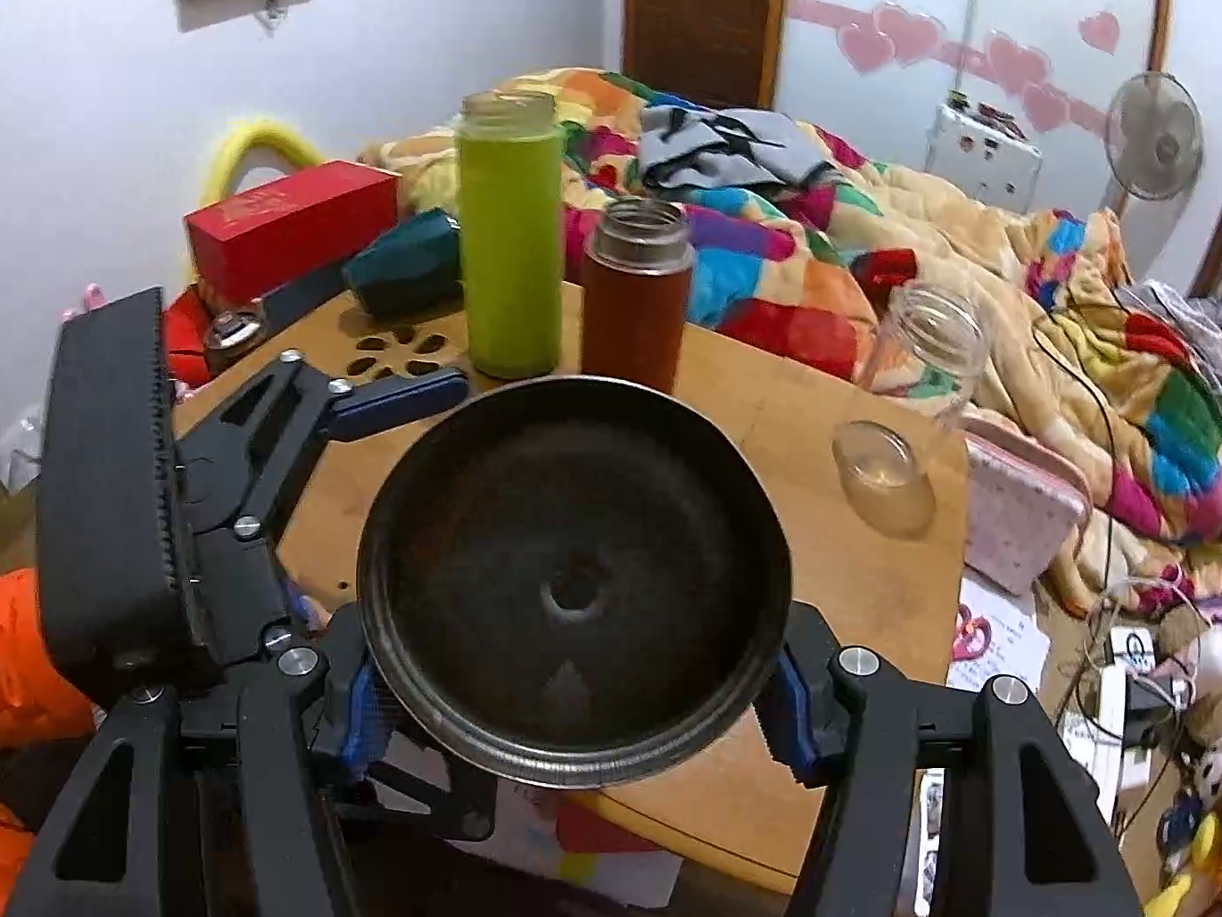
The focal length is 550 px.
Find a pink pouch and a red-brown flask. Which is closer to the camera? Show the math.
Pink pouch: at (1031, 499), depth ≈ 37.4 cm
Red-brown flask: at (639, 257), depth ≈ 26.6 cm
Depths: 26.6 < 37.4
Closer: red-brown flask
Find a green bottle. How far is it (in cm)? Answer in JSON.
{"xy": [506, 136], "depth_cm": 26.3}
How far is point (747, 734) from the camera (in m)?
0.203
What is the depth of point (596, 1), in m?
2.252
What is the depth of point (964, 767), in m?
0.058
